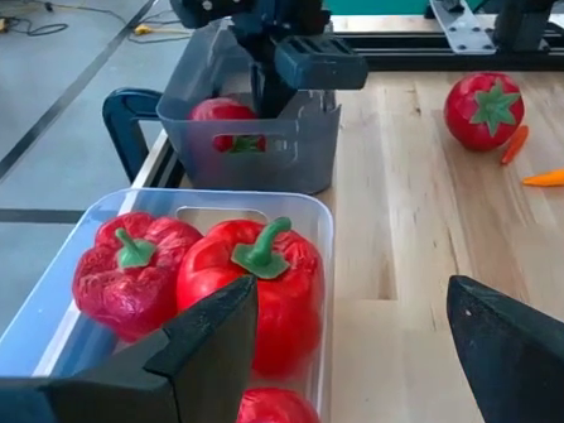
[request] Sweeping your gaze from the left side of the picture, which of the round red tomato at pixel column 485, row 107 or the red bell pepper at pixel column 276, row 418 would you notice later?
[reply] the round red tomato
[request] If the red bell pepper at pixel column 276, row 418 were perfectly sharp in this shot, would any blur on the round red tomato at pixel column 485, row 107 come from it being in front of the focus or behind the focus?
[reply] behind the focus
[request] Counting pixel rows from the top of the image, which of the round red tomato at pixel column 485, row 107 or the red bell pepper at pixel column 276, row 418 has the lower row index?
[reply] the round red tomato
[request] To tow the red bell pepper at pixel column 276, row 418 over to the round red tomato at pixel column 485, row 107, which way should the robot drag it, left or right?
[reply] right
[request] Suppose a sound pulse were emitted from the camera. Which would it hit sooner, the red bell pepper at pixel column 276, row 418 or the round red tomato at pixel column 485, row 107?
[reply] the red bell pepper
